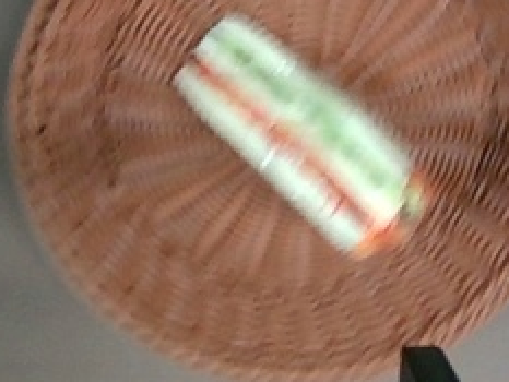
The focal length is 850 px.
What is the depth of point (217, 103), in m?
0.428
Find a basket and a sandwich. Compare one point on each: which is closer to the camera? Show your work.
Basket: pixel (121, 223), depth ≈ 48.4 cm
Sandwich: pixel (298, 134), depth ≈ 39.1 cm
Depths: 39.1 < 48.4
Closer to the camera: sandwich
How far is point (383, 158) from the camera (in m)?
0.376
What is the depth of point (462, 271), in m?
0.473
